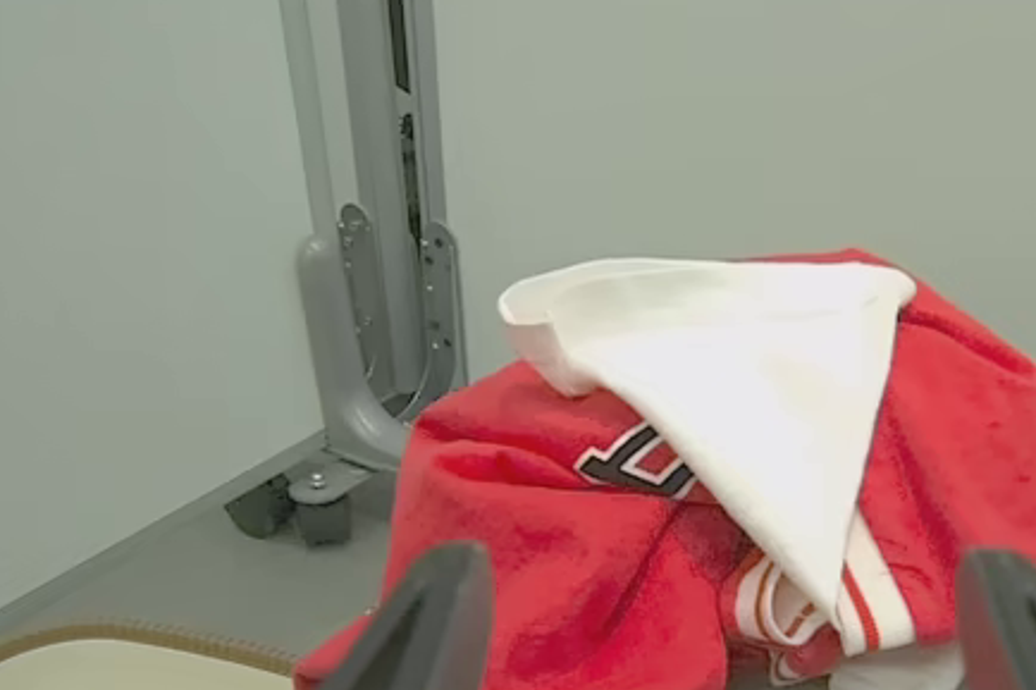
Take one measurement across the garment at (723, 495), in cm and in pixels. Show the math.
Real size ~ 12.4 cm
Endpoints: (649, 261), (783, 682)
Apparent size = sqrt((783 - 649)**2 + (682 - 261)**2) = 442 px
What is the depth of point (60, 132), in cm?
72.1
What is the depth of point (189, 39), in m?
0.782
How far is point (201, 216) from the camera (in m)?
0.831
